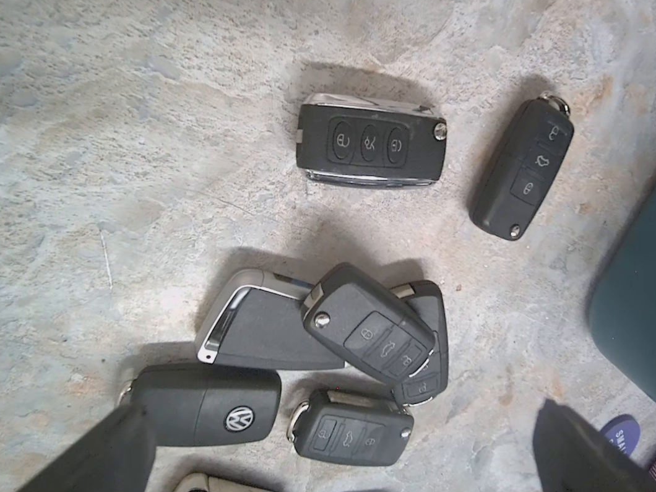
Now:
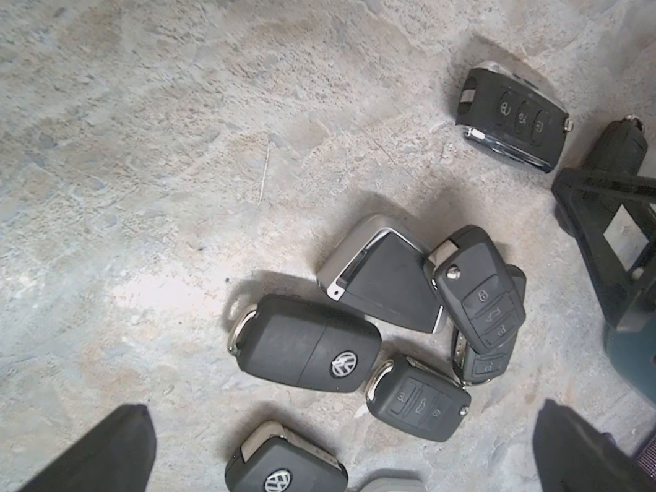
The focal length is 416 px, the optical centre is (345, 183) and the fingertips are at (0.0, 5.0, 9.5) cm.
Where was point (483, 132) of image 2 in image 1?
[323, 171]
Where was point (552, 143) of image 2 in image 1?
[421, 158]
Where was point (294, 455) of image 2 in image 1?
out of view
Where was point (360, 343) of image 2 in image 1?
[251, 397]
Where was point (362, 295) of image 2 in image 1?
[240, 352]
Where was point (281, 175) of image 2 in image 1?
[125, 257]
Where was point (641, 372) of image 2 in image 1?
[629, 357]
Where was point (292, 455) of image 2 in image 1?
out of view
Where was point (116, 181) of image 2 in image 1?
out of view
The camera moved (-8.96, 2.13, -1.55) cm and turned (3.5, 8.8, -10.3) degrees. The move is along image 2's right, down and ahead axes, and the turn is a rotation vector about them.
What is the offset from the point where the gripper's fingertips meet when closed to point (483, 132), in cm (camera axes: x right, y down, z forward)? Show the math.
Match in image 1: (323, 171)
Lens distortion: small
Corrected for the turn = (323, 171) rotated by (-3.5, -8.8, 10.3) degrees = (258, 187)
Parallax in x = 258 - 483 = -225 px
Pixels from centre = 258 - 345 = -87 px
Depth = (focal length · move right - pixels from centre · move ahead) / parallax = (416 · (-8.96) - (-87) · (-1.55)) / (-225) = (-3727.36 - 134.85) / (-225) = -3862.21 / (-225) = 17.2 cm
Right of the camera = (x - centre x) · depth / focal length = (483 - 345) · 17.2 / 416 = 5.7 cm
Down from the camera = (y - centre y) · depth / focal length = (132 - 183) · 17.2 / 416 = -2.1 cm
Offset = (right, down, depth) - fingertips = (5.7, -2.1, 17.2) - (0.0, 5.0, 9.5) = (5.7, -7.1, 7.7) cm
Is that point where the fingertips would close? no
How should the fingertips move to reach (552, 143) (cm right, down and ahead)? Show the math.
Match in image 1: (421, 158)
Lens distortion: small
Corrected for the turn = (421, 158) rotated by (-3.5, -8.8, 10.3) degrees = (357, 192)
Parallax in x = 357 - 552 = -195 px
Pixels from centre = 357 - 345 = 12 px
Depth = (focal length · move right - pixels from centre · move ahead) / parallax = (416 · (-8.96) - 12 · (-1.55)) / (-195) = (-3727.36 - (-18.6)) / (-195) = -3708.76 / (-195) = 19.0 cm
Right of the camera = (x - centre x) · depth / focal length = (552 - 345) · 19.0 / 416 = 9.5 cm
Down from the camera = (y - centre y) · depth / focal length = (143 - 183) · 19.0 / 416 = -1.8 cm
Offset = (right, down, depth) - fingertips = (9.5, -1.8, 19.0) - (0.0, 5.0, 9.5) = (9.5, -6.8, 9.5) cm
Is that point where the fingertips would close? no
